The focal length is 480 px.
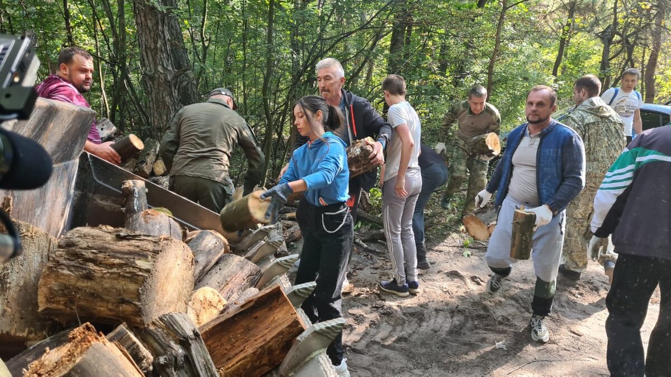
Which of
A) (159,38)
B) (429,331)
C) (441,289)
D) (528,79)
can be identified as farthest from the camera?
(528,79)

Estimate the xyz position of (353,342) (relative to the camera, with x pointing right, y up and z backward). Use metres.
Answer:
(0.16, -1.39, -4.36)

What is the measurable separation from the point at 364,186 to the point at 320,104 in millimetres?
1326

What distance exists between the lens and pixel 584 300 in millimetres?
5426

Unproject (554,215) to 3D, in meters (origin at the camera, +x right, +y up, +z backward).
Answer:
(1.90, -0.24, -4.18)

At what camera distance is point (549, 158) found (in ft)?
13.6

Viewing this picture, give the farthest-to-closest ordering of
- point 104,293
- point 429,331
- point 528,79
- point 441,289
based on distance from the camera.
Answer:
point 528,79 > point 441,289 > point 429,331 > point 104,293

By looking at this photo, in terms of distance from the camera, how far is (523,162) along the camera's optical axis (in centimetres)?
436

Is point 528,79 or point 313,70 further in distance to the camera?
point 528,79

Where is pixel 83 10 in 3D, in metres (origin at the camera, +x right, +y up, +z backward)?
(-4.81, 3.39, -9.17)

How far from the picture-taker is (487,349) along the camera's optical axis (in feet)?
14.1

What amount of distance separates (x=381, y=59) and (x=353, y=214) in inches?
192

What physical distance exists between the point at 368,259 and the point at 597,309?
105 inches

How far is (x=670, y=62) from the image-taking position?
1691 cm

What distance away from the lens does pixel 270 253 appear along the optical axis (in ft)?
14.3

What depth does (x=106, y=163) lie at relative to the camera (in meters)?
4.06

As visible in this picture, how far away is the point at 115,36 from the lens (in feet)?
28.9

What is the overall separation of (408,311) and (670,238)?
2.48m

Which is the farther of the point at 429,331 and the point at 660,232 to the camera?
the point at 429,331

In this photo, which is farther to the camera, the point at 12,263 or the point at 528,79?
the point at 528,79

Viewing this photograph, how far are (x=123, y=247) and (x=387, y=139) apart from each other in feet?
9.33

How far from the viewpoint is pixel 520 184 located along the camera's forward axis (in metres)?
4.42

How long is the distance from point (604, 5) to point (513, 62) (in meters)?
7.57
